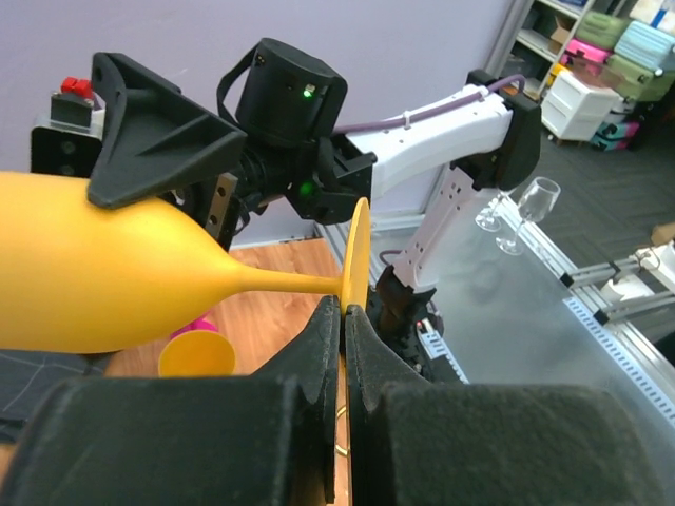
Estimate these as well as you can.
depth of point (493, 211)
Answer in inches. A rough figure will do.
Approximately 43 inches.
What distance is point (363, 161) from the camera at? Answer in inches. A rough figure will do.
Approximately 14 inches.
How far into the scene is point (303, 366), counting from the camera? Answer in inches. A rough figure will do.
Approximately 3 inches.
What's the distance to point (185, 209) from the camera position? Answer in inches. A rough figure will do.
Approximately 10 inches.
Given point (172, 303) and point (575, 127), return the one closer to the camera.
Point (172, 303).
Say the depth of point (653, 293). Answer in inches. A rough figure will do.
Approximately 38 inches.
